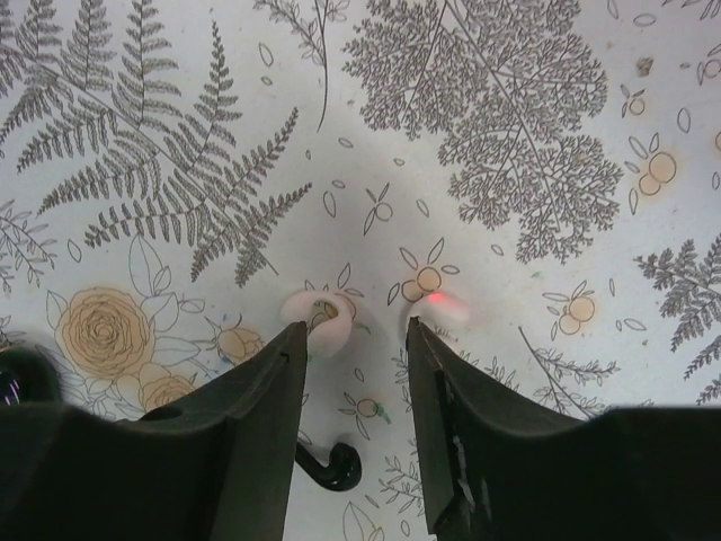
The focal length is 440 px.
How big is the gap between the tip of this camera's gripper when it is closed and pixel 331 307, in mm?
30

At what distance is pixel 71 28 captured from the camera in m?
0.17

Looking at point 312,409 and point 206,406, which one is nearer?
point 206,406

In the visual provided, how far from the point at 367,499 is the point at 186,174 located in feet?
0.50

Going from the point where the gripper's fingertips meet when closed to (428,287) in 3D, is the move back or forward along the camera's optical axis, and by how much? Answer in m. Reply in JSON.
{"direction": "forward", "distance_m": 0.024}

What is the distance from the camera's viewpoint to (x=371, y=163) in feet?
0.55

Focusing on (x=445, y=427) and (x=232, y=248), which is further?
(x=232, y=248)

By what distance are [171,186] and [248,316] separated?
0.193 feet

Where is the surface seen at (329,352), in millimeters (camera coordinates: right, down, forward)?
(-13, 31, 178)

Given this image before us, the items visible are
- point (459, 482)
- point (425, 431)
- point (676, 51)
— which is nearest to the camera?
point (459, 482)

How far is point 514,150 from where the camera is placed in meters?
0.17

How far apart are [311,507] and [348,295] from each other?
9.4cm

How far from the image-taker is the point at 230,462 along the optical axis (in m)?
0.06

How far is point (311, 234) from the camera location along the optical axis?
0.17 metres

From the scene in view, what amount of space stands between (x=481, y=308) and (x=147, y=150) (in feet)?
0.47

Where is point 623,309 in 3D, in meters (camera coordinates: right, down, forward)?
(0.103, 0.013, 0.171)

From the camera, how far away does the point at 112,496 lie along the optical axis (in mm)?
40

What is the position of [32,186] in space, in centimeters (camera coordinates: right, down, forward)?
(-13.1, -3.5, 17.4)

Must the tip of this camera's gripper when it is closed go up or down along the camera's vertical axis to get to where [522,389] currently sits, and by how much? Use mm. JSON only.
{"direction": "down", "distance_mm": 27}

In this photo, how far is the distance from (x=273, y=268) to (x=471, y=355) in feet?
0.28

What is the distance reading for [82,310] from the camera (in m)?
0.18

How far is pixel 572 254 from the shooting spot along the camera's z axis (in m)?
0.17

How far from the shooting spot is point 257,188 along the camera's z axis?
6.72 inches

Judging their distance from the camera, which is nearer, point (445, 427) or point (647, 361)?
point (445, 427)

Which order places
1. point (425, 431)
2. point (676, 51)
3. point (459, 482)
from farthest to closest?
point (676, 51), point (425, 431), point (459, 482)

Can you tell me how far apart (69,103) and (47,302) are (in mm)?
80

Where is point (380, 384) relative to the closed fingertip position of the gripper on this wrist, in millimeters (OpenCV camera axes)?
(9, 25, 31)
